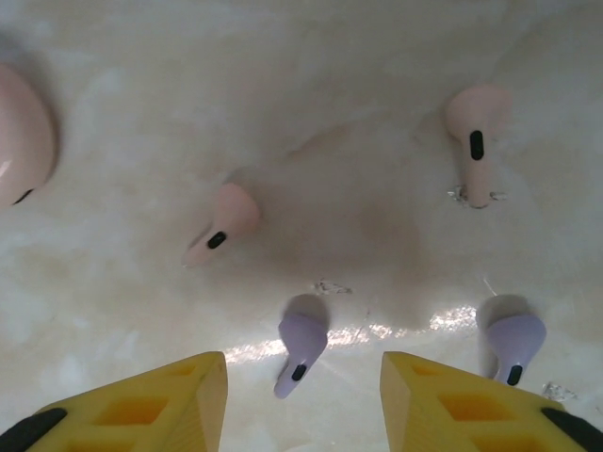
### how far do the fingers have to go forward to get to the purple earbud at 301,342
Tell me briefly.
About 22 mm along the axis.

